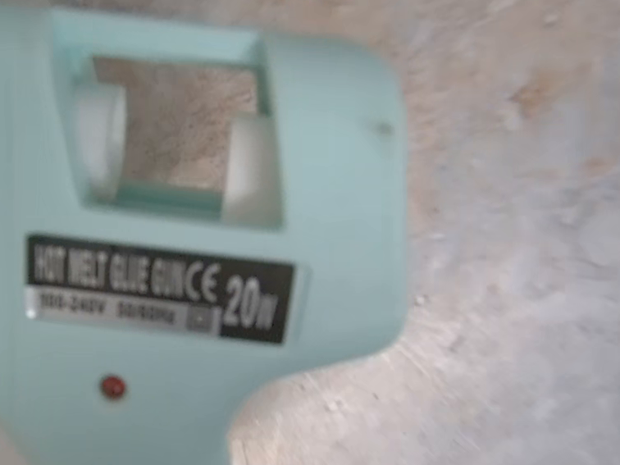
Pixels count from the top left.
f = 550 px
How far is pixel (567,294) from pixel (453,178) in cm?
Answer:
Approx. 3.5 centimeters
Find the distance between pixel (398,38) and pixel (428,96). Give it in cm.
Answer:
Approx. 1.2 centimeters
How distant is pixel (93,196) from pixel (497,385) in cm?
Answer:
Approx. 10.4 centimeters
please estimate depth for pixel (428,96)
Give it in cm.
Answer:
Approx. 11.8 centimeters
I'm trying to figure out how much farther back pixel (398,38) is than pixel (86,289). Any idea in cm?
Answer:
Approx. 5.9 centimeters
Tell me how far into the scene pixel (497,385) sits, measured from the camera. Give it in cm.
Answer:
Approx. 13.2 centimeters
